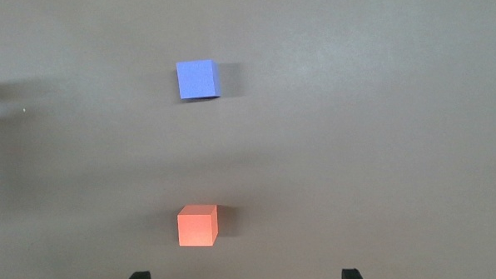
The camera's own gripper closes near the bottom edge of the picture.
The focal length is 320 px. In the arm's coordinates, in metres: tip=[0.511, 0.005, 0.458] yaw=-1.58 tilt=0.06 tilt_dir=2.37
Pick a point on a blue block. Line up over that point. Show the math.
Blue block: at (198, 81)
Spot straight below the gripper: (270, 151)
Offset right in the picture ≈ -0.117 m
Offset up in the picture ≈ 0.127 m
Picture right, in the arm's axes = (cos(yaw), sin(yaw)) = (cos(-1.58), sin(-1.58)) = (-0.009, -1.000)
Picture up, in the arm's axes = (-sin(yaw), cos(yaw)) = (1.000, -0.009)
Move = offset right · picture right + offset up · picture up = -0.117 · (-0.009, -1.000) + 0.127 · (1.000, -0.009) = (0.128, 0.116) m
Target = tip + move = (0.511, 0.005) + (0.128, 0.116) = (0.639, 0.121) m
Length of the move = √(0.128² + 0.116²) = 0.173 m
Lined up already (within 0.02 m)? 0.173 ≥ 0.02, so no
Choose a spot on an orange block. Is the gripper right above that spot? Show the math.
Orange block: at (196, 219)
Spot straight below the gripper: (270, 151)
Offset right in the picture ≈ -0.133 m
Offset up in the picture ≈ -0.115 m
Picture right, in the arm's axes = (cos(yaw), sin(yaw)) = (cos(-1.58), sin(-1.58)) = (-0.009, -1.000)
Picture up, in the arm's axes = (-sin(yaw), cos(yaw)) = (1.000, -0.009)
Move = offset right · picture right + offset up · picture up = -0.133 · (-0.009, -1.000) + (-0.115) · (1.000, -0.009) = (-0.114, 0.134) m
Target = tip + move = (0.511, 0.005) + (-0.114, 0.134) = (0.397, 0.139) m
Length of the move = √((-0.114)² + 0.134²) = 0.176 m
Lined up (within 0.02 m)? 0.176 ≥ 0.02, so no
